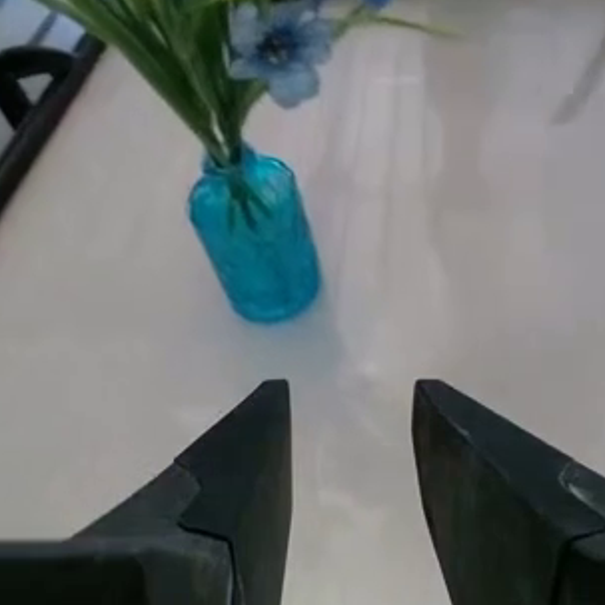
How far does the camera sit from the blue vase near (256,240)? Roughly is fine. It's about 36 centimetres away.
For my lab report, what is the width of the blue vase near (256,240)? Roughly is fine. Probably around 6 centimetres.
